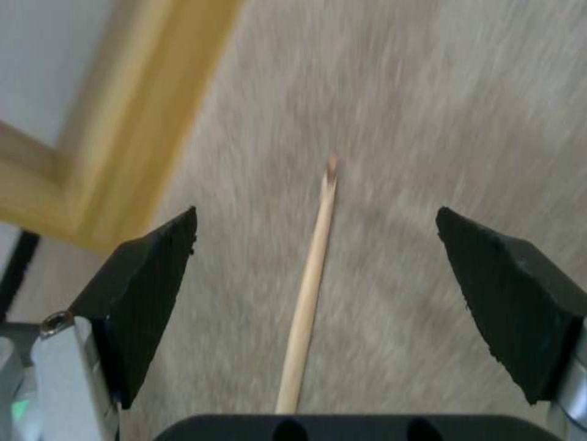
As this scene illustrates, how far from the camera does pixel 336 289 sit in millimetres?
249

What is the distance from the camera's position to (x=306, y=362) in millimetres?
245

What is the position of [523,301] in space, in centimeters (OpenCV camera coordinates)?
(5.9, 1.7, 7.7)

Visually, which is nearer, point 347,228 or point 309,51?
point 347,228

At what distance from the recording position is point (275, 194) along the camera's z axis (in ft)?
1.065

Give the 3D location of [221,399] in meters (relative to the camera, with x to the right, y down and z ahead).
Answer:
(-0.071, 0.132, 0.286)

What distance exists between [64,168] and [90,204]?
15.9cm

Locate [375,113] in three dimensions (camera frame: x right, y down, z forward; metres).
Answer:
(0.077, -0.075, 0.288)

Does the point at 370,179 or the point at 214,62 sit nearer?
the point at 370,179

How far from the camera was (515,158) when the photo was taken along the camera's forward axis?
0.203m

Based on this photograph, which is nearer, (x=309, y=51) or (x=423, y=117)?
(x=423, y=117)

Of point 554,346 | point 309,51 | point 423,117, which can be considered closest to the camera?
point 554,346

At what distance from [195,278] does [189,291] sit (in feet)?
0.046

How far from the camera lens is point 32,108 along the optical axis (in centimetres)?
77.3

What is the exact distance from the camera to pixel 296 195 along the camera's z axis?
0.308 m

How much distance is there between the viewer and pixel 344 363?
227 millimetres

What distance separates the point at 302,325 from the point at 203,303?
14.7cm

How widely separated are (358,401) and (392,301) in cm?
6.0

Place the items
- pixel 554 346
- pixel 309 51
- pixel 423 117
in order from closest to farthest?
pixel 554 346, pixel 423 117, pixel 309 51

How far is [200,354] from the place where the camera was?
321mm

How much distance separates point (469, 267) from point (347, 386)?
0.488 feet

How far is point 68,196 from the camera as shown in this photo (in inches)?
17.59

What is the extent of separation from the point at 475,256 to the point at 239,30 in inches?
17.92
